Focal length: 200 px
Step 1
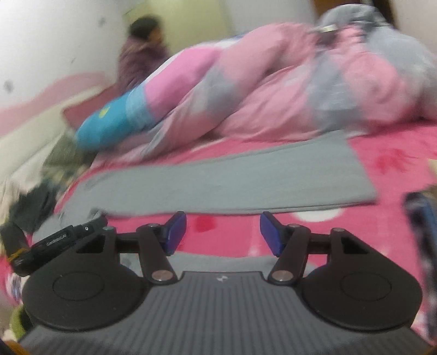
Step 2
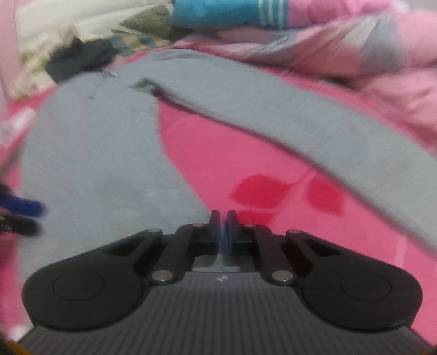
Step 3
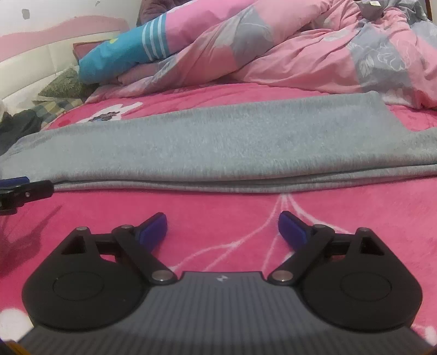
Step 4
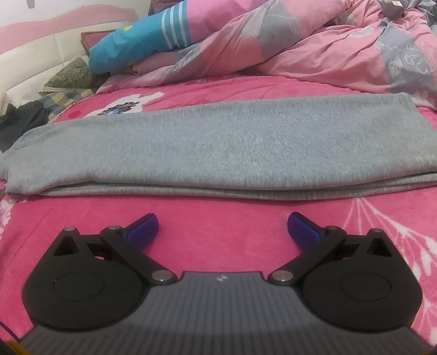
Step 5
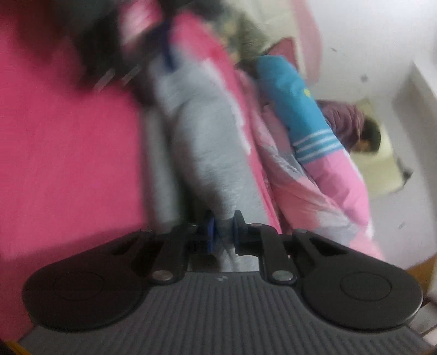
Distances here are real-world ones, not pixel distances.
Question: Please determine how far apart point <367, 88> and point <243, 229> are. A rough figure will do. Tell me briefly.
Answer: Point <367, 88> and point <243, 229> are 2426 millimeters apart.

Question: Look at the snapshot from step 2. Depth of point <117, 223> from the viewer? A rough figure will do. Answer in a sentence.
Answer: From where the picture was taken, point <117, 223> is about 150 millimeters away.

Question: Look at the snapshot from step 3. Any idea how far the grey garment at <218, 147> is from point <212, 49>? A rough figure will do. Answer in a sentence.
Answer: The actual distance between the grey garment at <218, 147> and point <212, 49> is close to 399 millimeters.

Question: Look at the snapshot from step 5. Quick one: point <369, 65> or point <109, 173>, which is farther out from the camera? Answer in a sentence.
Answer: Seen from the camera, of point <109, 173> and point <369, 65> the further one is point <369, 65>.

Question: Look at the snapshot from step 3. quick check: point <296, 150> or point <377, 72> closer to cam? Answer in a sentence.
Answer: Comparing point <296, 150> and point <377, 72>, the smaller distance from the camera belongs to point <296, 150>.

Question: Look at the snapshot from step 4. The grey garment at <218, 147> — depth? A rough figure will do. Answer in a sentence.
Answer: From where the picture was taken, the grey garment at <218, 147> is about 219 millimeters away.

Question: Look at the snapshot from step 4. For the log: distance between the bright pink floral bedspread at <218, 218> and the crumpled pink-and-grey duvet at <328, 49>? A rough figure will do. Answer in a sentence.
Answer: The real-world distance between the bright pink floral bedspread at <218, 218> and the crumpled pink-and-grey duvet at <328, 49> is approximately 507 millimeters.

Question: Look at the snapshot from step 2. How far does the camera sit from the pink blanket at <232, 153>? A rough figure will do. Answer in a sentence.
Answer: The estimated depth of the pink blanket at <232, 153> from the camera is 226 millimeters.

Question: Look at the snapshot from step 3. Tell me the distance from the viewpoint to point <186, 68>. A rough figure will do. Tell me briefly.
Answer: Point <186, 68> sits 524 millimeters from the camera.

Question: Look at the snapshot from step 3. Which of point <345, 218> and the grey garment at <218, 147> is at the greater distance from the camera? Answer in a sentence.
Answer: Ranking point <345, 218> and the grey garment at <218, 147> by depth, the farther comes out as the grey garment at <218, 147>.

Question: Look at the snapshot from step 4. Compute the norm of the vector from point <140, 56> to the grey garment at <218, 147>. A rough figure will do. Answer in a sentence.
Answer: The straight-line distance between point <140, 56> and the grey garment at <218, 147> is 540 millimeters.

